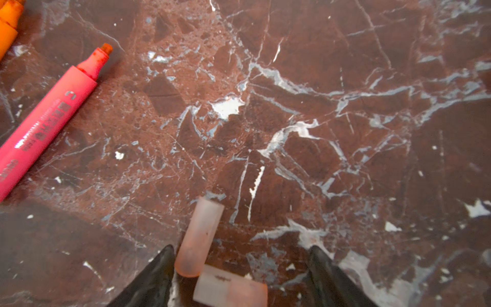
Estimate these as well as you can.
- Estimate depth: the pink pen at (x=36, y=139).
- That's 10.9 centimetres.
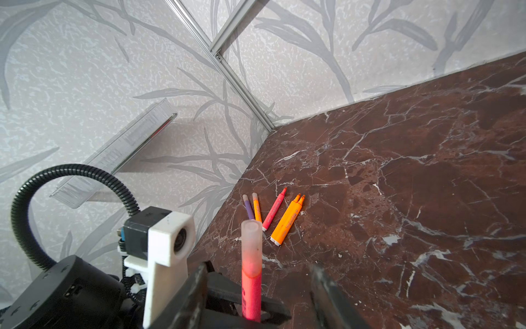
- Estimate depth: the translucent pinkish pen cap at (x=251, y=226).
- That's 13.1 centimetres.
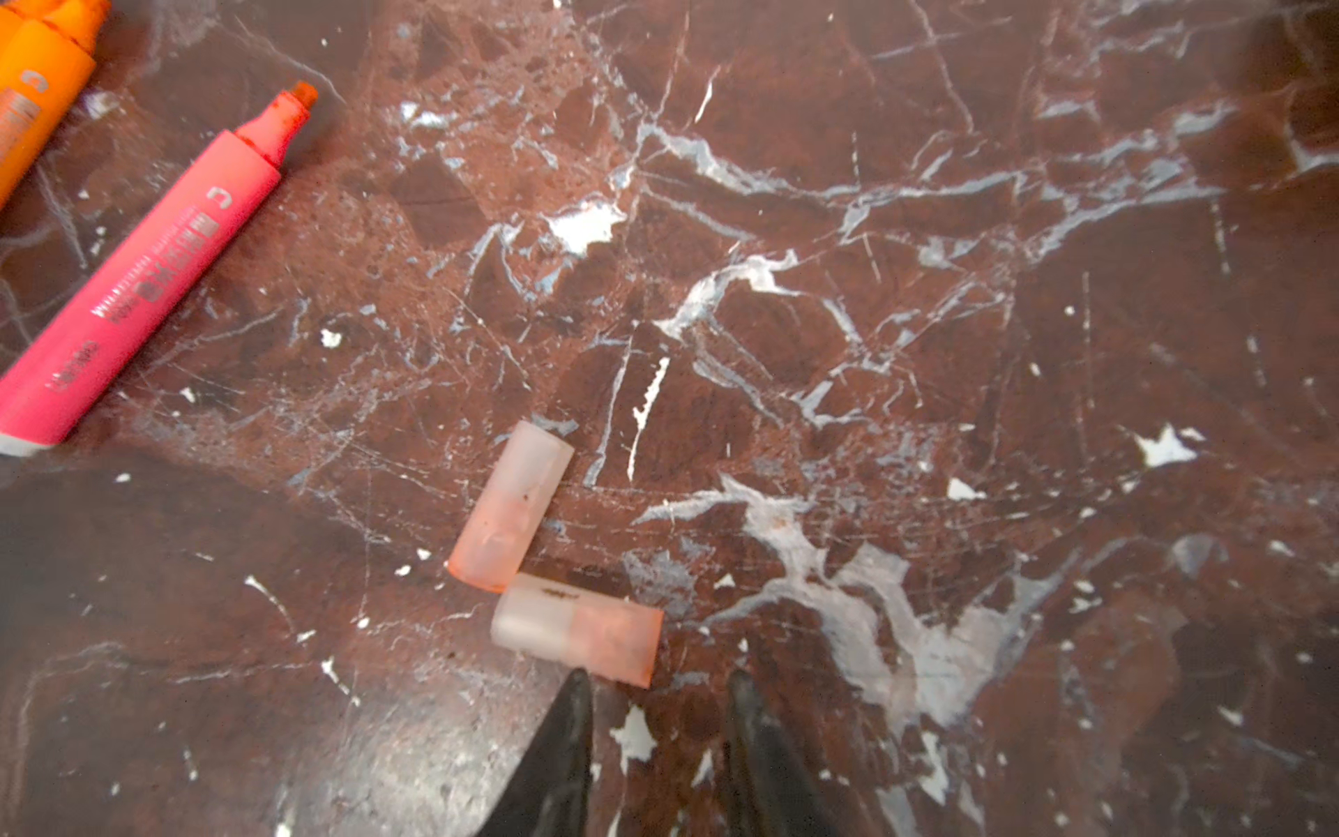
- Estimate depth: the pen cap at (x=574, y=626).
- That's 10.2 centimetres.
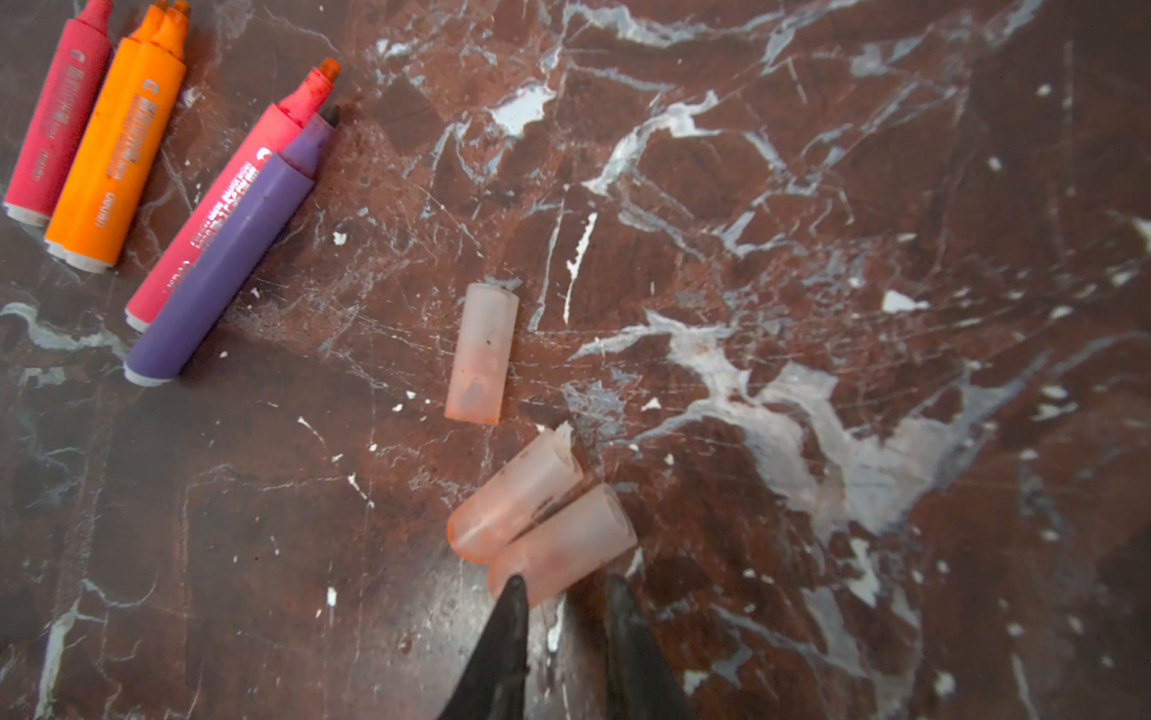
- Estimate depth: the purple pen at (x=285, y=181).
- That's 14.6 centimetres.
